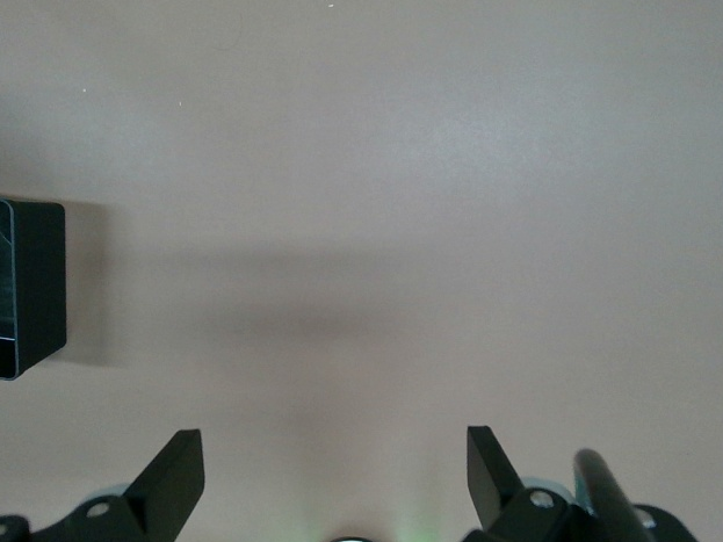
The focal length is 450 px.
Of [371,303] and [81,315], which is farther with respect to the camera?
[81,315]

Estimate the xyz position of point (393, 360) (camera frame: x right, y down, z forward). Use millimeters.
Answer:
(47, 129, 650)

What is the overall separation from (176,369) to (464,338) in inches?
17.05

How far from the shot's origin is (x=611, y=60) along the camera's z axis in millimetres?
552

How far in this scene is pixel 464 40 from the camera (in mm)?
563

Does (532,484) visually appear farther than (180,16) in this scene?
Yes

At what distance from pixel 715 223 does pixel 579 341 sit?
9.04 inches

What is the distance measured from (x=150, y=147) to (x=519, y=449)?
68.5cm

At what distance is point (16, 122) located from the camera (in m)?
0.633

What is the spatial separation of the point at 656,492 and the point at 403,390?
1.322ft

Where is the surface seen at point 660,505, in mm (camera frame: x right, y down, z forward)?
(443, 347, 655)

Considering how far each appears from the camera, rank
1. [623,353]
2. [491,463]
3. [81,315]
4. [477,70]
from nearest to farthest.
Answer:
[491,463]
[477,70]
[623,353]
[81,315]

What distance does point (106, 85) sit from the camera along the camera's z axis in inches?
24.13

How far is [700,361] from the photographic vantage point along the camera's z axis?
2.004 ft

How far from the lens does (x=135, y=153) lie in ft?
2.057

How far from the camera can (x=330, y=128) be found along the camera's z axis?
59.7 cm

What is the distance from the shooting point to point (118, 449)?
0.718m
